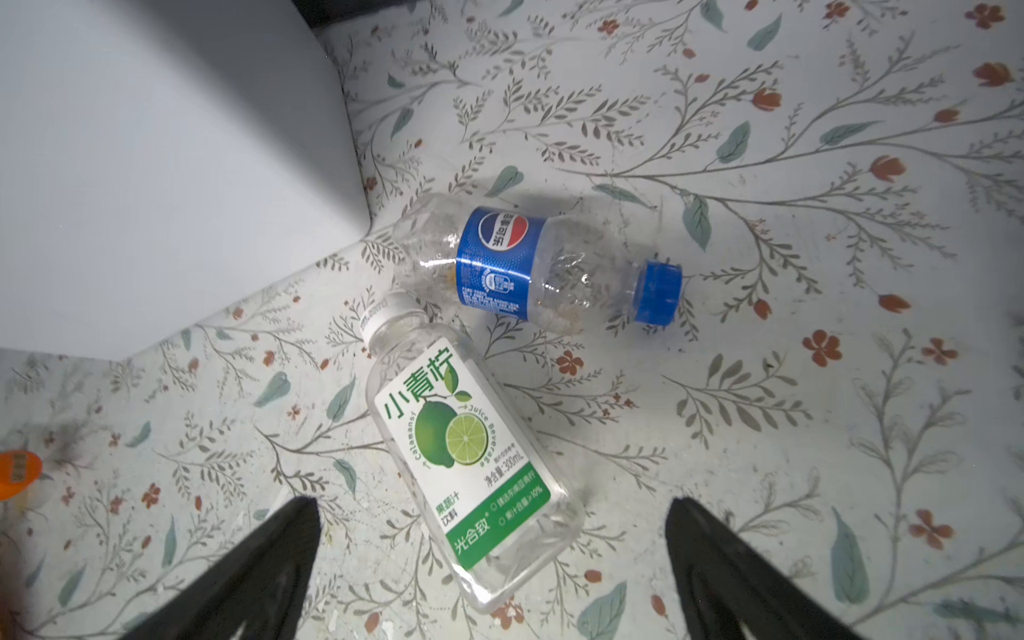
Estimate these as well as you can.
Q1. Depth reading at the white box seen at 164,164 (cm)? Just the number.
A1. 17.8

